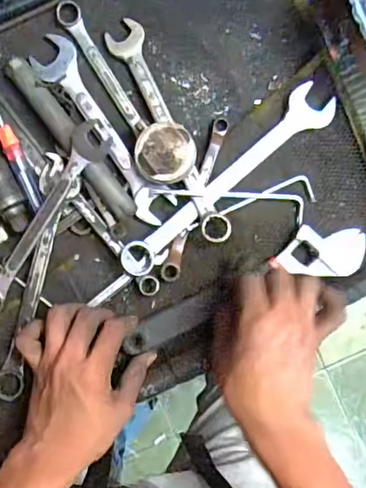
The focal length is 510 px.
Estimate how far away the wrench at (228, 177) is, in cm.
47.8
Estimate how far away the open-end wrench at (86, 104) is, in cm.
48.2
